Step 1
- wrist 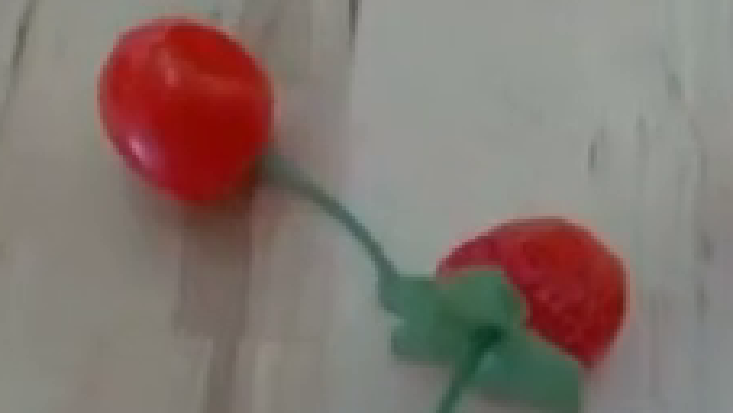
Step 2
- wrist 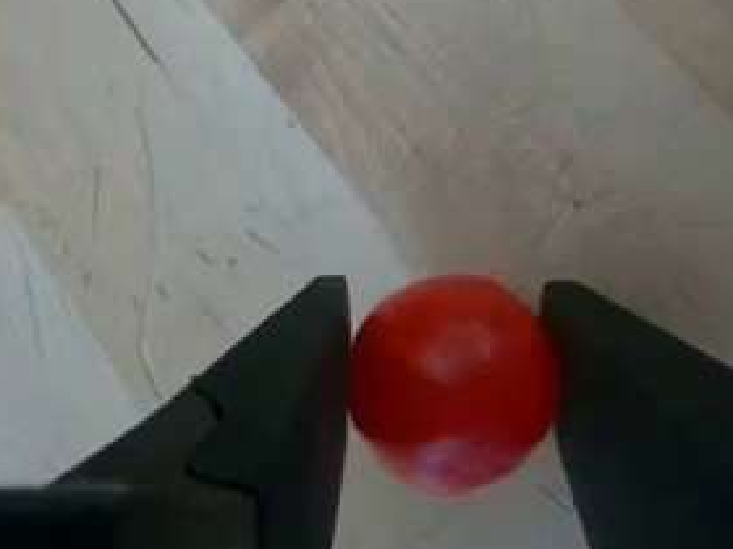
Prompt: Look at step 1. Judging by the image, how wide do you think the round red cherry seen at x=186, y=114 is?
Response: 27 millimeters

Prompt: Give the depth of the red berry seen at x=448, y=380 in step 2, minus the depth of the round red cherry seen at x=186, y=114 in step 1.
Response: -54 millimeters

